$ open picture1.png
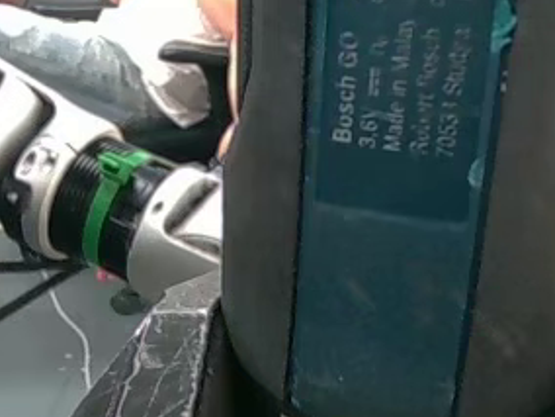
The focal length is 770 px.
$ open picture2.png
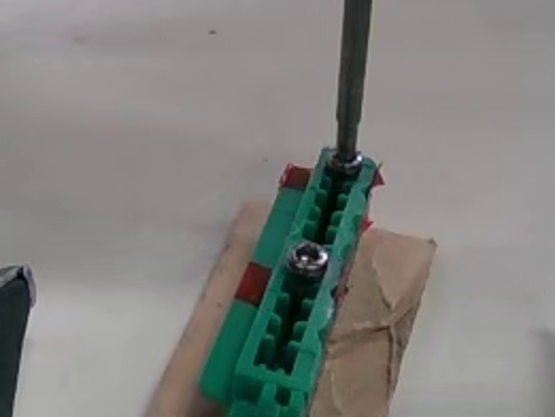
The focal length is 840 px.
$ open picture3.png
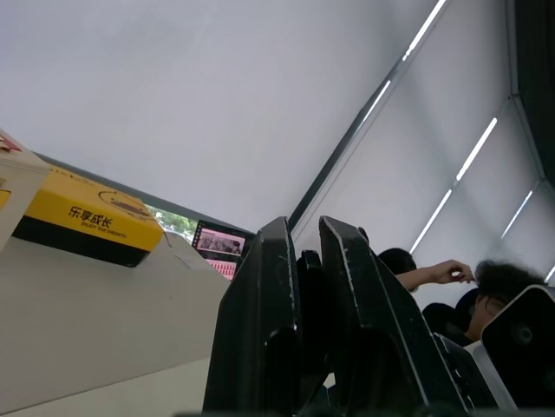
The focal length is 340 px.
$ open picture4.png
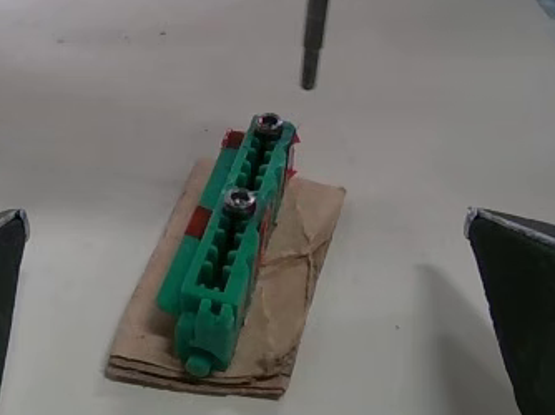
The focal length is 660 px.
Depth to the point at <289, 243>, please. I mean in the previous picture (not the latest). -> About 3.0 inches
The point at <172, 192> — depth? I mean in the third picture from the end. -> About 5.4 inches
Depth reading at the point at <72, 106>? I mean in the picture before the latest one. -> About 27.0 inches
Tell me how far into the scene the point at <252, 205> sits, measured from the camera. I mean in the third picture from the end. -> About 5.2 inches
